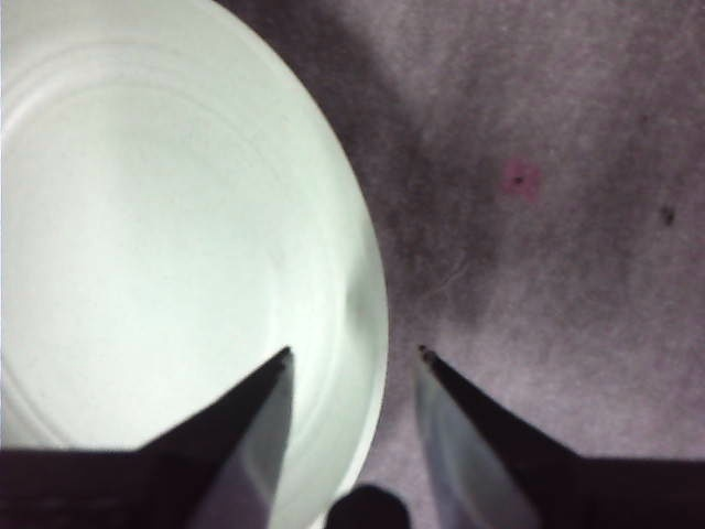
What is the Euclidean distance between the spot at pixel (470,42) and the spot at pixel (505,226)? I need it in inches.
2.0in.
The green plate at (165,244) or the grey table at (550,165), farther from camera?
The green plate.
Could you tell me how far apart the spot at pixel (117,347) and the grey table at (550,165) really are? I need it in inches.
6.6in.
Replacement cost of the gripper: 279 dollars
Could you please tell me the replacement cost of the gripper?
279 dollars
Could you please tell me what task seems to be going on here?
Possibly grasping the dish by its rim
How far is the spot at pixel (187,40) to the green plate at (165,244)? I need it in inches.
2.7in.
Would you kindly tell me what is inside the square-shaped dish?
The dish is actually round, and it looks empty.
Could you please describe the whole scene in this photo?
A pale, round dish, partly out of frame on the left, rests on a muted purple-grey surface. The surface has a small pink mark and a dark speck on the right. Two dark gripper fingers reach in from the bottom edge.
